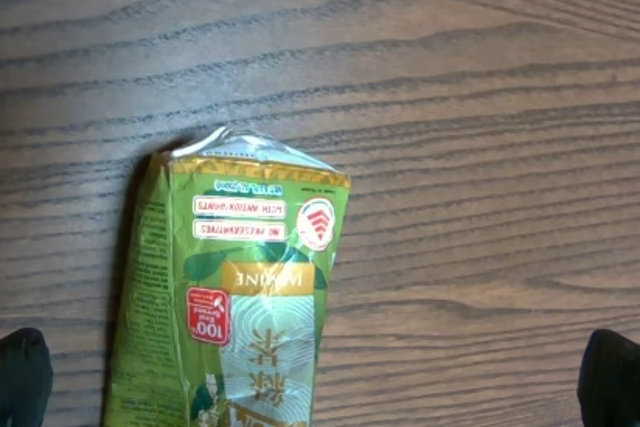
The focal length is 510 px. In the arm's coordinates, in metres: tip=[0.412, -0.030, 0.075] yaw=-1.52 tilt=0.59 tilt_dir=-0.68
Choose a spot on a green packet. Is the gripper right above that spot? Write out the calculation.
Green packet: pixel (240, 210)
Going straight down, the gripper lands at: (241, 306)
Gap right in the picture: about -0.001 m
Gap up in the picture: about 0.025 m
Picture right, in the arm's axes = (cos(yaw), sin(yaw)) = (cos(-1.52), sin(-1.52)) = (0.051, -0.999)
Picture up, in the arm's axes = (-sin(yaw), cos(yaw)) = (0.999, 0.051)
Move = gap right * picture right + gap up * picture up = -0.001 * (0.051, -0.999) + 0.025 * (0.999, 0.051) = (0.025, 0.002) m
Target = tip + move = (0.412, -0.030) + (0.025, 0.002) = (0.437, -0.028) m
Length of the move = sqrt(0.025^2 + 0.002^2) = 0.025 m
Lined up (within 0.02 m)? 0.025 >= 0.02, so no
